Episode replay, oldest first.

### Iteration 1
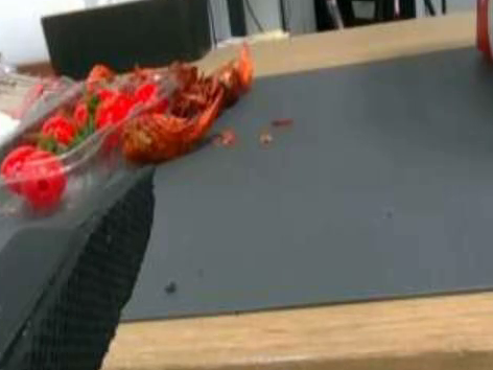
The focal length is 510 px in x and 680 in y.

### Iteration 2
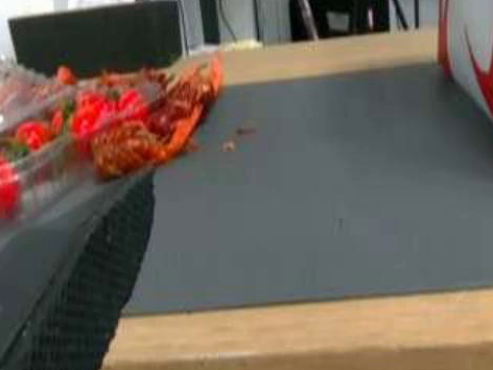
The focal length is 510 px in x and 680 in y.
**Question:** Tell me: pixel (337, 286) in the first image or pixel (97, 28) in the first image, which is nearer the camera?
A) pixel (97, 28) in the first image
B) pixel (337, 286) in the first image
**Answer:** B

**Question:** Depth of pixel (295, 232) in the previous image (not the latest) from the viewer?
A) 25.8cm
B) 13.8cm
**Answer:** A

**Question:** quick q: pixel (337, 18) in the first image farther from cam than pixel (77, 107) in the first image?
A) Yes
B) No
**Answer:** A

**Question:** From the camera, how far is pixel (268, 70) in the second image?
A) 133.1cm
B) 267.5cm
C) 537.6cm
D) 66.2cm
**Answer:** D

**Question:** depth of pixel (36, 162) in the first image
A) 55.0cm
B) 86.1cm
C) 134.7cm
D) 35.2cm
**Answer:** D

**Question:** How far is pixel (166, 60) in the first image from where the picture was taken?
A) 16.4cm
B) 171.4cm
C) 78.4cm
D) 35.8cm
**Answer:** C

